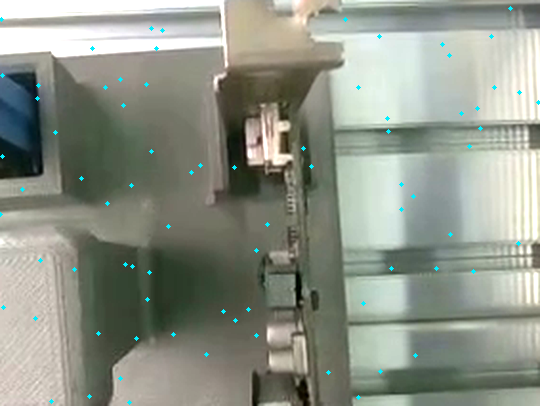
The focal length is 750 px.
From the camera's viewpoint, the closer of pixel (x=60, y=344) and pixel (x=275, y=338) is pixel (x=60, y=344).
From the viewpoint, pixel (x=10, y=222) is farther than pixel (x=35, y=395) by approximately 13.9 cm.
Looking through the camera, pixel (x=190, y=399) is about 23.5 cm away.
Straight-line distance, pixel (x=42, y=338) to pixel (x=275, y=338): 7.9 cm.
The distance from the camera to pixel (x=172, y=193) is 24.0 cm.
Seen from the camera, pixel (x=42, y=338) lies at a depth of 9.6 cm.
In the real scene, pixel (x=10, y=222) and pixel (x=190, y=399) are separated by 8.0 cm, point to point.
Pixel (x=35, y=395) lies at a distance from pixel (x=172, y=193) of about 14.7 cm.
